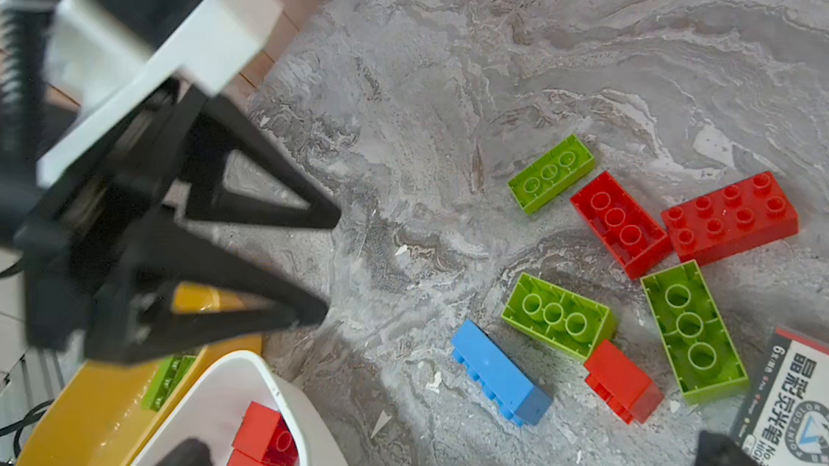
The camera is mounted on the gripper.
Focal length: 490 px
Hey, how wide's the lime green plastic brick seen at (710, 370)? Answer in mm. About 32 mm
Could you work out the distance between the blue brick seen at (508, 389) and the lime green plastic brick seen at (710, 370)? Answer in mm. About 107 mm
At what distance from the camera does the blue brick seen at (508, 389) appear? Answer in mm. About 286 mm
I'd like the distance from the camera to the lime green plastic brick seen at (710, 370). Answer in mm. About 250 mm
